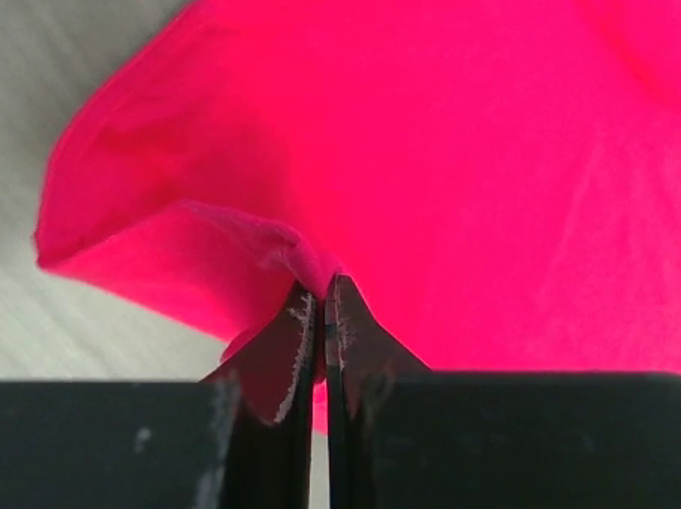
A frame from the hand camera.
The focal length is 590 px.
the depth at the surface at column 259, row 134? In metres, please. roughly 0.271 m
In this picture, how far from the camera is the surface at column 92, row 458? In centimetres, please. roughly 3.2 cm
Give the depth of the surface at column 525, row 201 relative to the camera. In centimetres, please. roughly 36.6 cm
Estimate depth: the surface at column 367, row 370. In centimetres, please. roughly 8.8 cm
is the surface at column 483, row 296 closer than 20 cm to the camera no
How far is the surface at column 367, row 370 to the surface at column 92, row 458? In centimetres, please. roughly 5.9 cm
